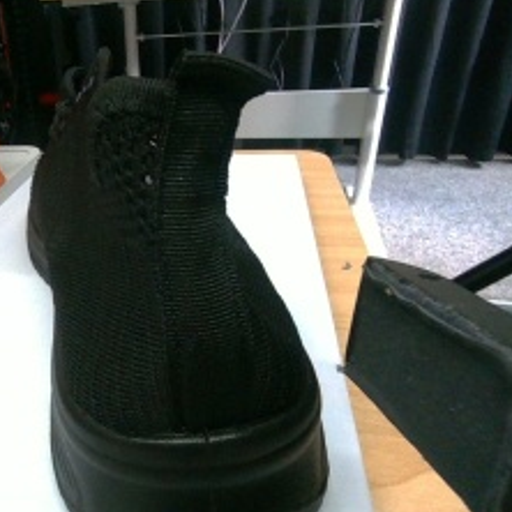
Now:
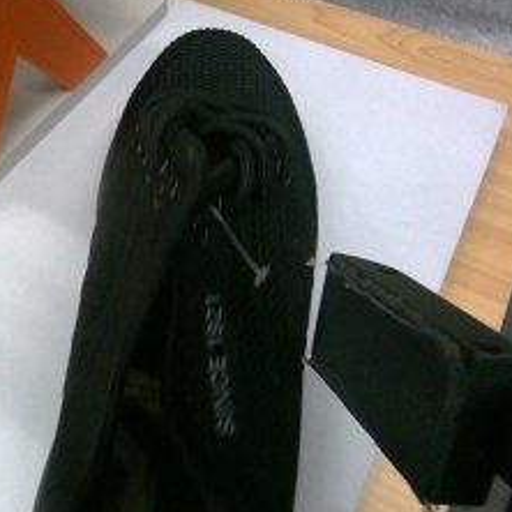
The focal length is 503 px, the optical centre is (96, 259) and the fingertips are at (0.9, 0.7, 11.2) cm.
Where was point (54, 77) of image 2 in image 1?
out of view
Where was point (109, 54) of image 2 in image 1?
[7, 180]
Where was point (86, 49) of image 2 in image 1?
out of view
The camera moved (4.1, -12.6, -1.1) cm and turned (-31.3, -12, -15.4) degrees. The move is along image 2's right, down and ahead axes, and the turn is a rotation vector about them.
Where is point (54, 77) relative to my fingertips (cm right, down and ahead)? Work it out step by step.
In image 1: out of view, so can't triangulate
Depth by eye ≈ 26.9 cm
Right of the camera = (x − centre x) × depth ÷ focal length = (54 − 96) × 26.9 ÷ 503 = -2.2 cm
Down from the camera = (y − centre y) × depth ÷ focal length = (77 − 259) × 26.9 ÷ 503 = -9.7 cm
Offset = (right, down, depth) − fingertips = (-2.2, -9.7, 26.9) − (0.9, 0.7, 11.2) = (-3.1, -10.4, 15.7) cm
Between the fingers? no
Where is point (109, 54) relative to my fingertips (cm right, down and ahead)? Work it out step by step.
In image 1: (7, 180)
Lens distortion: small
With the camera's turn undone = (7, 180) rotated by (31.3, 12, 15.4) degrees = (181, -174)
Disparity in y = -174 − 54 = -228 px
Pixels from centre = -174 − 259 = -433 px
Depth = (focal length × move down − pixels from centre × move ahead) ÷ disparity = (503 × (-12.6) − (-433) × (-1.1)) ÷ (-228) = (-6337.8 − 476.3) ÷ (-228) = -6814.1 ÷ (-228) = 29.9 cm
Right of the camera = (x − centre x) × depth ÷ focal length = (109 − 96) × 29.9 ÷ 503 = 0.8 cm
Down from the camera = (y − centre y) × depth ÷ focal length = (54 − 259) × 29.9 ÷ 503 = -12.2 cm
Offset = (right, down, depth) − fingertips = (0.8, -12.2, 29.9) − (0.9, 0.7, 11.2) = (-0.1, -12.9, 18.7) cm
Between the fingers? no
